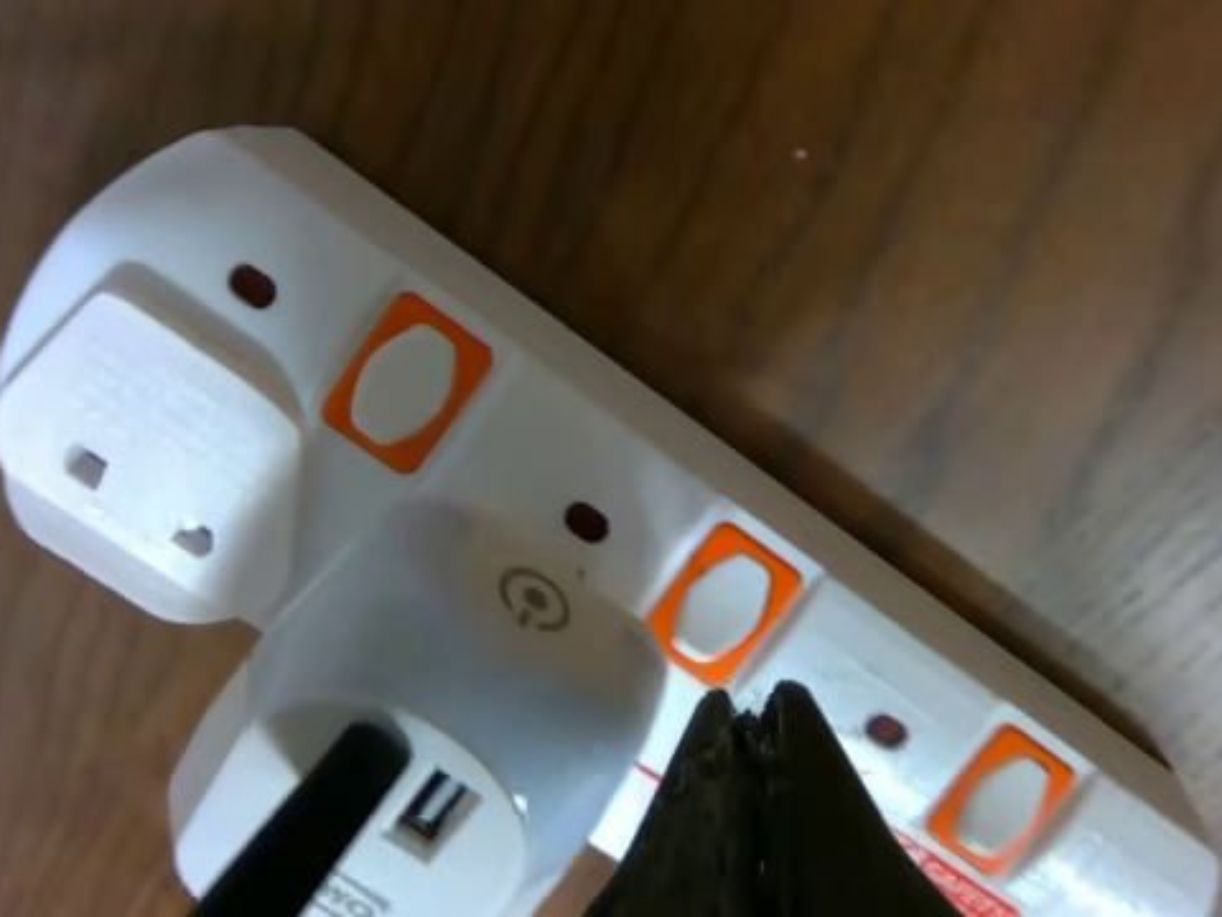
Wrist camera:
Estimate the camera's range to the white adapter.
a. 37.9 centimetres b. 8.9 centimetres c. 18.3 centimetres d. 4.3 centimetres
b.
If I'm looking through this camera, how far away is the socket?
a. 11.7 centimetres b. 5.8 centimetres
a.
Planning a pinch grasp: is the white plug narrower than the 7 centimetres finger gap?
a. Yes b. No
a.
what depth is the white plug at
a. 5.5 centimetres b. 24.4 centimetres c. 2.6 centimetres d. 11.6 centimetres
d.
